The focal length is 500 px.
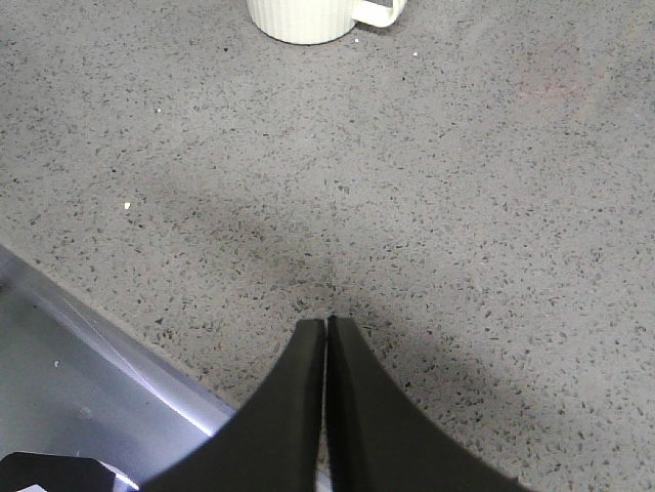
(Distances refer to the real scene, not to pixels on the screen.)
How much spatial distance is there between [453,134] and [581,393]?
0.486 ft

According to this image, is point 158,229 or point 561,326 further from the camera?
point 158,229

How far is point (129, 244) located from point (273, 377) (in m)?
0.183

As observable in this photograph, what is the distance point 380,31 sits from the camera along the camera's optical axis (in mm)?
332

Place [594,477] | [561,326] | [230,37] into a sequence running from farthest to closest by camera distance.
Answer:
[230,37] → [561,326] → [594,477]

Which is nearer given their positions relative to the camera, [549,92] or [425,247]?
[425,247]

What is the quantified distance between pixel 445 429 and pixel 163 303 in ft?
0.440

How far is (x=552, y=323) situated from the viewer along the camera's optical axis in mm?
230

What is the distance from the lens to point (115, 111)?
28.8 centimetres

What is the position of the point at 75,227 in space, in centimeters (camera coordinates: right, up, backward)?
(-12.3, 0.3, -25.1)

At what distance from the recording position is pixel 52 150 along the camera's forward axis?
274 millimetres

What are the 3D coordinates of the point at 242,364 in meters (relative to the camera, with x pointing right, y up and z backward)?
(-0.035, -0.056, -0.217)

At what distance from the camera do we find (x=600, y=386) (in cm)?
21.6

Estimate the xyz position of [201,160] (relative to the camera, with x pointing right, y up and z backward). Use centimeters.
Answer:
(-6.7, 4.0, -27.3)

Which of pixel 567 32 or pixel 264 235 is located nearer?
pixel 264 235

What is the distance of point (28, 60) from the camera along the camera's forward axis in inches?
12.01

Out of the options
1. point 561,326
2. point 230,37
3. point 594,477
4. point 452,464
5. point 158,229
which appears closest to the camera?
point 452,464

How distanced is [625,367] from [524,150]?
0.124 meters

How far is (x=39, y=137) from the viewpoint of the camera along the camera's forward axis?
0.277 metres

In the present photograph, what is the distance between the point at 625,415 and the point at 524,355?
4.5 centimetres

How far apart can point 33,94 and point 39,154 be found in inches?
1.76

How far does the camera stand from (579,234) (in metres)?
0.255

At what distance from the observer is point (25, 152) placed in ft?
0.894
